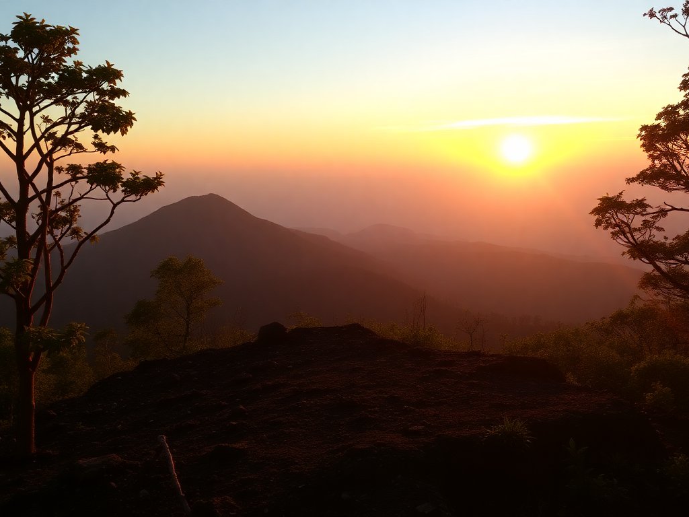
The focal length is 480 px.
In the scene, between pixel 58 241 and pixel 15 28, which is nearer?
pixel 15 28

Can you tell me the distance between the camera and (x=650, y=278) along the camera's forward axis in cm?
1491

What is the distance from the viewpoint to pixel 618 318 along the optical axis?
29.3m

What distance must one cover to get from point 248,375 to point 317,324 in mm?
23972

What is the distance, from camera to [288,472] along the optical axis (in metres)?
7.99

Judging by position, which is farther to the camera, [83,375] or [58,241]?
[83,375]

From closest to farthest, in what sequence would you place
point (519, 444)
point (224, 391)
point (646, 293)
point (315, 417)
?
point (519, 444)
point (315, 417)
point (224, 391)
point (646, 293)

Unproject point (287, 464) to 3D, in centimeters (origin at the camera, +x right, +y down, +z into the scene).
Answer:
(-95, 354, 829)

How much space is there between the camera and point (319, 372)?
13.4m

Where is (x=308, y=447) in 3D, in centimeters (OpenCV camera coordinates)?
(-65, 350, 893)

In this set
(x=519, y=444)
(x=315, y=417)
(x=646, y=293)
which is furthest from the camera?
(x=646, y=293)

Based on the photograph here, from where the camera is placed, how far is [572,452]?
8.10m

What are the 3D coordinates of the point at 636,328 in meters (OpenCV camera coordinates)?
(19.31, 4.65, 29.87)

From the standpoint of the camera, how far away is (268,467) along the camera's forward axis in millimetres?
8314

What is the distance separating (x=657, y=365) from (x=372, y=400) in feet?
40.9

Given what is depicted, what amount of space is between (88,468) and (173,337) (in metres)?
26.7

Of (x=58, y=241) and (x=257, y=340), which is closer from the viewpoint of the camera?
(x=58, y=241)

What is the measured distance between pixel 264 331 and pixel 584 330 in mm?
25124

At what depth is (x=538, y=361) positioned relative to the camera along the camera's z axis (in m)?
12.5

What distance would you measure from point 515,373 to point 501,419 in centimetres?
357

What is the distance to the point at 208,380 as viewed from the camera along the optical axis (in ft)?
47.2

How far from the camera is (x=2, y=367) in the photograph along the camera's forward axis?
87.7 ft

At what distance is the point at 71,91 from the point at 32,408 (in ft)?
20.8
